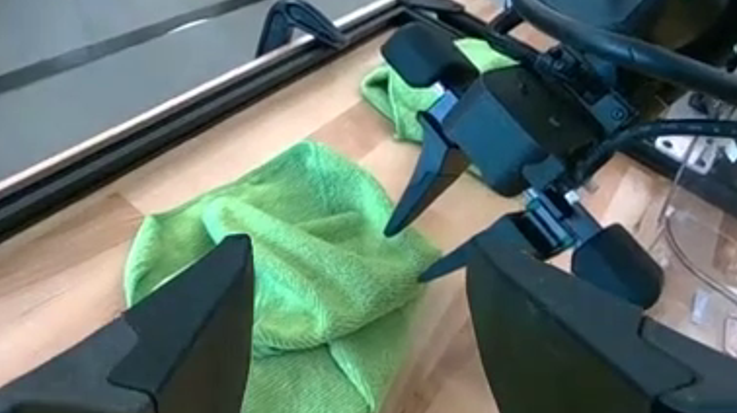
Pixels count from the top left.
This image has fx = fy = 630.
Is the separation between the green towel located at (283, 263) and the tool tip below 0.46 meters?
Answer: yes
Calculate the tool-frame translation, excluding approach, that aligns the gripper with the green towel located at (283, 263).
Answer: 0.023 meters left / 0.119 meters down
